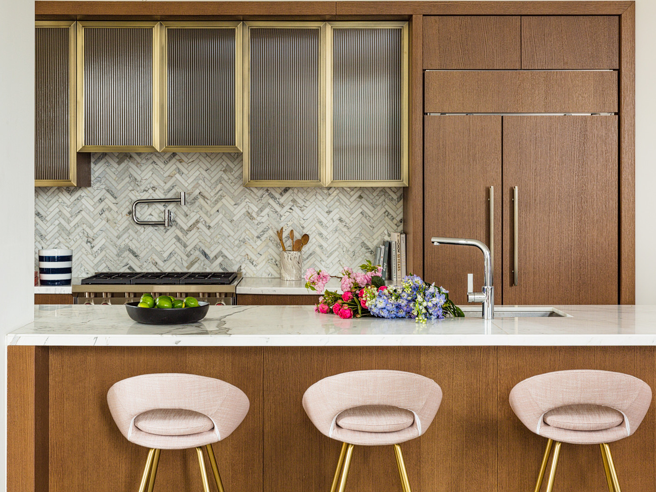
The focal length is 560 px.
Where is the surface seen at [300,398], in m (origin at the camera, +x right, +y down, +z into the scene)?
(-0.10, 0.55, 2.00)

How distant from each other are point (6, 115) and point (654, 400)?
96.2 inches

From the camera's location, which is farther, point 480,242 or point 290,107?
point 290,107

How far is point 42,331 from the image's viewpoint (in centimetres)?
187

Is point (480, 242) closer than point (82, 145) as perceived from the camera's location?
Yes

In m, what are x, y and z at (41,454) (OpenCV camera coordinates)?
(-0.98, 0.71, 1.91)

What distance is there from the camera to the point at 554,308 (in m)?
2.45

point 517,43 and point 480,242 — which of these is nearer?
point 480,242

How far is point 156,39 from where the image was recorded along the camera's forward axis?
3475 millimetres

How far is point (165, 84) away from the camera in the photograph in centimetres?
350

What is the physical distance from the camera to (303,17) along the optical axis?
342cm

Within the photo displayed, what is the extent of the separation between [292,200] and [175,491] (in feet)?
7.38

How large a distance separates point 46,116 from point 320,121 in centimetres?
171

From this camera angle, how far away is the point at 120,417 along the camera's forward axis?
5.36 feet

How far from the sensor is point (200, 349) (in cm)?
198

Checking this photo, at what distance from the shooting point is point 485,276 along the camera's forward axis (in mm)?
2176

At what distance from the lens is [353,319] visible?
7.05 ft

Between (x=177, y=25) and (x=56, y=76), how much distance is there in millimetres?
818

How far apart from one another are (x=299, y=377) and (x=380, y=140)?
1.95 metres

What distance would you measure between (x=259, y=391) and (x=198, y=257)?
2023 mm

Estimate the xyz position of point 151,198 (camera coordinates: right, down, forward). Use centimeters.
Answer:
(-122, -33, 387)
